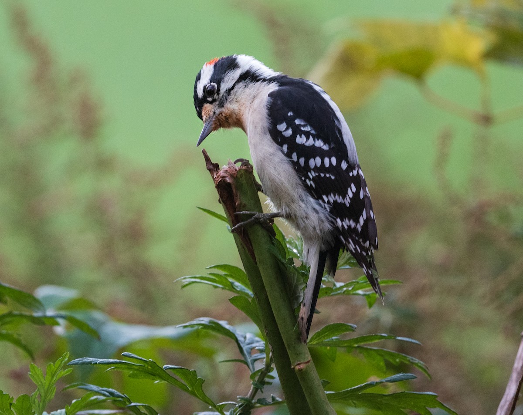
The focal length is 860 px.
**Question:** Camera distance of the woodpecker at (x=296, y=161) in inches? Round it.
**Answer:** 14 inches

